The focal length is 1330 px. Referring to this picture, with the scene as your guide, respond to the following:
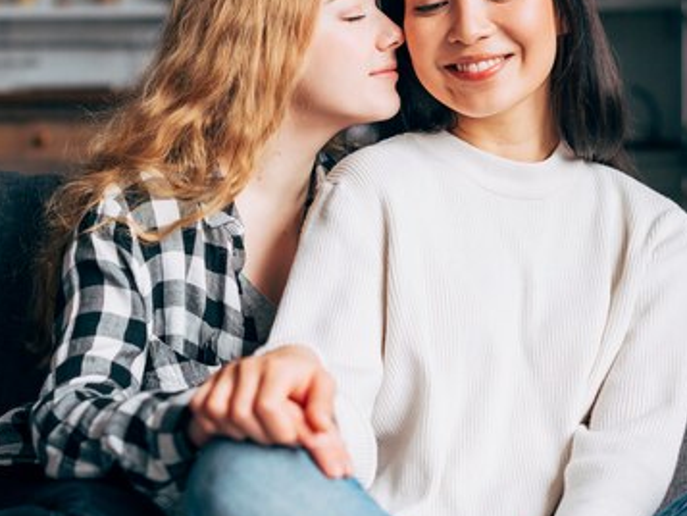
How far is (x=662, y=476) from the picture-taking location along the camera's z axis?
4.37 ft

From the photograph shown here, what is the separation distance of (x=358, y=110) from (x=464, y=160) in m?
0.13

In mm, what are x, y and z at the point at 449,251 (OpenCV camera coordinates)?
(115, -7, 1441)

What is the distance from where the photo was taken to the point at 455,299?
141 centimetres

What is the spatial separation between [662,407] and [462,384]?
0.20 meters

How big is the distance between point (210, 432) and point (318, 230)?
1.24 feet

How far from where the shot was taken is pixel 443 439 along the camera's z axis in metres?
1.35

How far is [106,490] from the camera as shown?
1.17 metres

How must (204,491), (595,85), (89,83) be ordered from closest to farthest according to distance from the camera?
(204,491) < (595,85) < (89,83)

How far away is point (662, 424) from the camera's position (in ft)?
4.43

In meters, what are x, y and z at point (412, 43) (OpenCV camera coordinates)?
(0.08, -0.24, 1.51)

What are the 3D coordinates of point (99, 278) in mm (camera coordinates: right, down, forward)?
(-248, 21, 1341)

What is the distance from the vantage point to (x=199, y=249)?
4.68ft

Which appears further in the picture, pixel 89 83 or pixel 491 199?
pixel 89 83

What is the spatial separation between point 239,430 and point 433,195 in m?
0.50

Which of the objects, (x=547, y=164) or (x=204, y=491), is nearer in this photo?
(x=204, y=491)

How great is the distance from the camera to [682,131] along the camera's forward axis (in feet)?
17.6

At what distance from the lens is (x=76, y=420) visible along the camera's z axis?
1192mm

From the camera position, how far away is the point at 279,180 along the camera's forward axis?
1.55m

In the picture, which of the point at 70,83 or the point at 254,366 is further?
the point at 70,83

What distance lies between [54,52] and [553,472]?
204 inches

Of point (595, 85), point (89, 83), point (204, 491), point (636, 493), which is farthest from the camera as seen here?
point (89, 83)

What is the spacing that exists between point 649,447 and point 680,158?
13.8 ft
